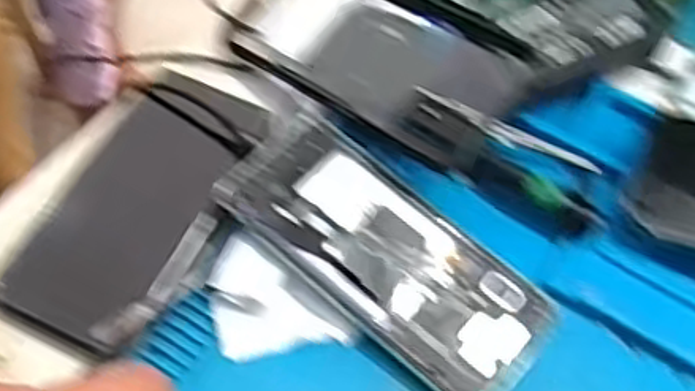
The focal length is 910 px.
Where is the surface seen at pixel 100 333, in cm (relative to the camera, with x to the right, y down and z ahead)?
(-10.9, 6.1, 39.7)

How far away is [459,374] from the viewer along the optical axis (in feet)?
1.340

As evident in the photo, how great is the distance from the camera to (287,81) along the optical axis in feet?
1.653

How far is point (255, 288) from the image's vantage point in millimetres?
423

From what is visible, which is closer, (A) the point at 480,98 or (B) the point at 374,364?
(B) the point at 374,364

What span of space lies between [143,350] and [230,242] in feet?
0.221

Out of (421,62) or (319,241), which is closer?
(319,241)

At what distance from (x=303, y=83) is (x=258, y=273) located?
4.91 inches

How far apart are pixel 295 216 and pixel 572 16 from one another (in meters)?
0.190

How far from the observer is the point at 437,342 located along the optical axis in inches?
16.32

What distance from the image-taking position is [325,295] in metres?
0.422

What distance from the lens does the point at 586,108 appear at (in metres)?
0.507

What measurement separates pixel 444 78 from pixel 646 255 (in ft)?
0.437

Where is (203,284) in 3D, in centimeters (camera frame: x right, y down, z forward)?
(-6.8, 4.2, 42.4)

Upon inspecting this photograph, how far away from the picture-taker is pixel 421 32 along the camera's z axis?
49.3cm

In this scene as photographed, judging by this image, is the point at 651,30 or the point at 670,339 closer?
the point at 670,339

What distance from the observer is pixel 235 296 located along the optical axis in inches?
16.51

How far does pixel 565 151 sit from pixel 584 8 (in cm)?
8.0

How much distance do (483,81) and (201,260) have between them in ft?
0.547

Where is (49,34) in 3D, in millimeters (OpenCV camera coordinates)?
(-319, -173, 959)

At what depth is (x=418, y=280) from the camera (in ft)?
1.410
